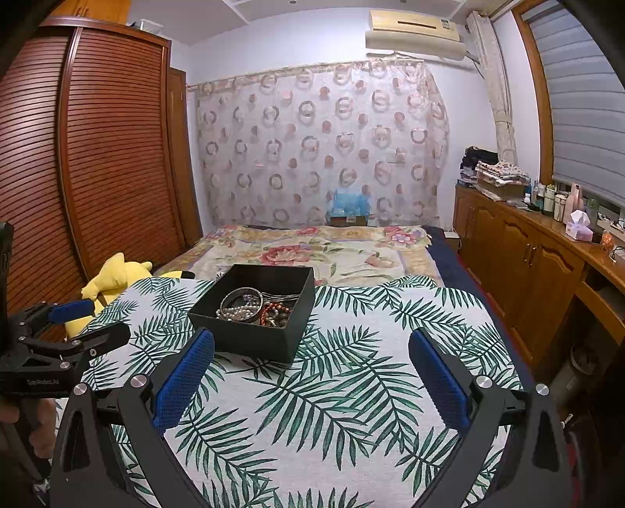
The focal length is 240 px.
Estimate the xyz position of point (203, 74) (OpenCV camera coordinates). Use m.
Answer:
(-1.084, -1.906, 1.684)

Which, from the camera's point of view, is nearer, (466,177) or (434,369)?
(434,369)

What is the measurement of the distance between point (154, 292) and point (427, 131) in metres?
2.165

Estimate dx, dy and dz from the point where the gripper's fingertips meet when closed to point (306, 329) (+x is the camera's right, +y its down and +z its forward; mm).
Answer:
(-7, 50, 179)

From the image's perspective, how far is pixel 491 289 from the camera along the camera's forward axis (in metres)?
1.304

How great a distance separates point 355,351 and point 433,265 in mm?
914

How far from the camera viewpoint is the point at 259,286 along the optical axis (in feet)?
1.198

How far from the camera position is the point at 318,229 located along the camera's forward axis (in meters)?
1.493

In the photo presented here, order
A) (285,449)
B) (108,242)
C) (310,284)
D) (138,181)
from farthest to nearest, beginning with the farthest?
(138,181), (108,242), (310,284), (285,449)

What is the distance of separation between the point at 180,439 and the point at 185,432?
0.035ft

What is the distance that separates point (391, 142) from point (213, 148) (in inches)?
65.15

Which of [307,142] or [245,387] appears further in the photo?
[307,142]

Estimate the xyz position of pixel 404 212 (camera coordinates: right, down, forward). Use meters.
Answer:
(0.835, -0.455, 2.004)

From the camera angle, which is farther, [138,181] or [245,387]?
[138,181]

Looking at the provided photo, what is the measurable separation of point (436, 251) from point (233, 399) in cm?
119.9

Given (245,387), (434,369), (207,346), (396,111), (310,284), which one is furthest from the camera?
(396,111)

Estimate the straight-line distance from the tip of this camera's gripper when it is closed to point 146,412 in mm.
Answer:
95

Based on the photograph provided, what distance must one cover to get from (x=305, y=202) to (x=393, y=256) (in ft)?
4.063

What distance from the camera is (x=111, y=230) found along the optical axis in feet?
2.675

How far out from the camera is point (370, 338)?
0.924 ft

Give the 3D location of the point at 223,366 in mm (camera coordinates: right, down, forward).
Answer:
(-105, 123, 256)

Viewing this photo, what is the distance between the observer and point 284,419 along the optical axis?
193 mm

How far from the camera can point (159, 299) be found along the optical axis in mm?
389

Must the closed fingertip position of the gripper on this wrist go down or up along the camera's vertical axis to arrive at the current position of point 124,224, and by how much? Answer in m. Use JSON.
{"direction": "up", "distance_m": 0.229}

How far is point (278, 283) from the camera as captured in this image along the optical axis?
356mm

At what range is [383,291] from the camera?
0.366 m

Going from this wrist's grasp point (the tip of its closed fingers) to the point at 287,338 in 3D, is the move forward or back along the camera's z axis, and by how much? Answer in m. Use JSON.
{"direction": "forward", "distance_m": 0.107}
